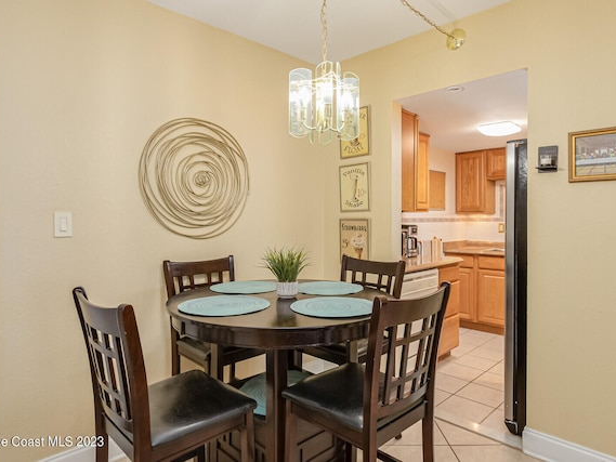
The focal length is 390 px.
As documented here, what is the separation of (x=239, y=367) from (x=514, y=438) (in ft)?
5.73

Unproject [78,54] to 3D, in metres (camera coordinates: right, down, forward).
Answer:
(-1.16, -0.89, 1.98)

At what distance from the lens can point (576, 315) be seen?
194cm

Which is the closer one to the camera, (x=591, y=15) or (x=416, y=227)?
(x=591, y=15)

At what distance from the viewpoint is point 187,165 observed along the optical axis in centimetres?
242

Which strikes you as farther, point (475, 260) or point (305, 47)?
point (475, 260)

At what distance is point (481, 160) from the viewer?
15.9 feet

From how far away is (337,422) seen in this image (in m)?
1.38

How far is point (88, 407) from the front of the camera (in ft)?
6.66

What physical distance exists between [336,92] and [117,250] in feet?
4.69

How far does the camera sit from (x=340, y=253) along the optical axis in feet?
10.5

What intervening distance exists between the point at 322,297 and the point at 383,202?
1.21 metres

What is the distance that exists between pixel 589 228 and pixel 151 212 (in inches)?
92.1

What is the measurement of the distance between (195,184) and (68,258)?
814 mm

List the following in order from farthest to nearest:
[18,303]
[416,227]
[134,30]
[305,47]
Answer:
[416,227] > [305,47] > [134,30] > [18,303]

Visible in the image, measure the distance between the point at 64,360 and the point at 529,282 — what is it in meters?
2.46

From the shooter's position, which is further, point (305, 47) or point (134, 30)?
point (305, 47)

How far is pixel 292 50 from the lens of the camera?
292cm

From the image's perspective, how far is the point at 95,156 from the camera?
205 cm

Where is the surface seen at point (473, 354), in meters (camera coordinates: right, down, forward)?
(1.56, 1.16, 3.62)

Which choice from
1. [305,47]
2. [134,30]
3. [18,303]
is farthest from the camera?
[305,47]

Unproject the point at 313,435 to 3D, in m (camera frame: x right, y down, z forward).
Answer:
(0.02, 0.91, 1.73)

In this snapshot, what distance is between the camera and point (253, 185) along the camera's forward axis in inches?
111
